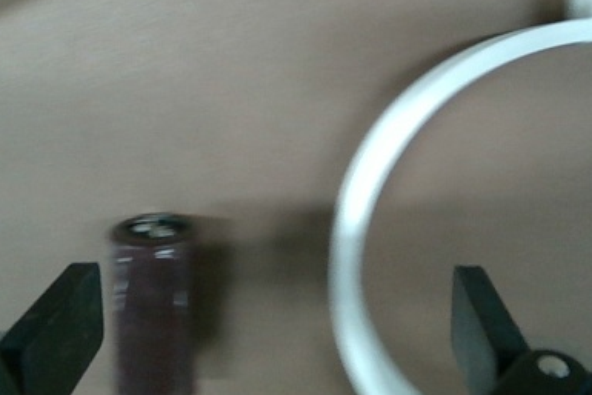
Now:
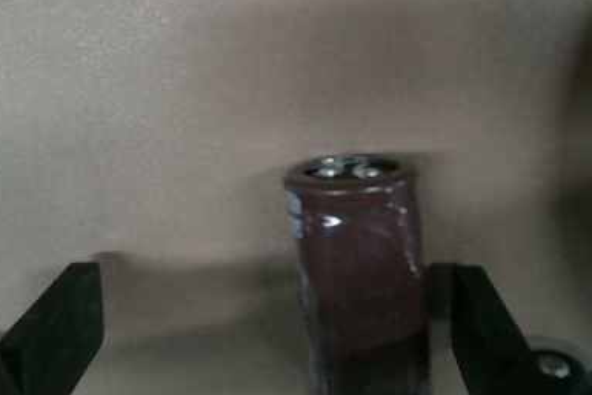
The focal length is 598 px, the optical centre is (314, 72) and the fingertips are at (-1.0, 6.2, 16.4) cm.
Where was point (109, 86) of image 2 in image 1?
[8, 155]
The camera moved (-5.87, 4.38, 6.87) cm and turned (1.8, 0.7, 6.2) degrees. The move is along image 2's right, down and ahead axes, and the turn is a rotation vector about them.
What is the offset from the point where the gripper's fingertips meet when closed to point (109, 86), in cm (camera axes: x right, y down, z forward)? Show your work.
In image 1: (8, 155)
Lens distortion: small
Corrected for the turn = (8, 155) rotated by (-1.8, -0.7, -6.2) degrees = (9, 208)
Disparity in y = 208 - 86 = 122 px
Pixels from centre = 208 - 72 = 136 px
Depth = (focal length × move down - pixels from centre × move ahead) / disparity = (598 × 4.38 - 136 × 6.87) / 122 = (2619.24 - 934.32) / 122 = 1684.92 / 122 = 13.8 cm
Right of the camera = (x - centre x) × depth / focal length = (109 - 314) × 13.8 / 598 = -4.7 cm
Down from the camera = (y - centre y) × depth / focal length = (86 - 72) × 13.8 / 598 = 0.3 cm
Offset = (right, down, depth) - fingertips = (-4.7, 0.3, 13.8) - (-1.0, 6.2, 16.4) = (-3.7, -5.9, -2.6) cm
If I closed now, would that point be between the fingertips? no
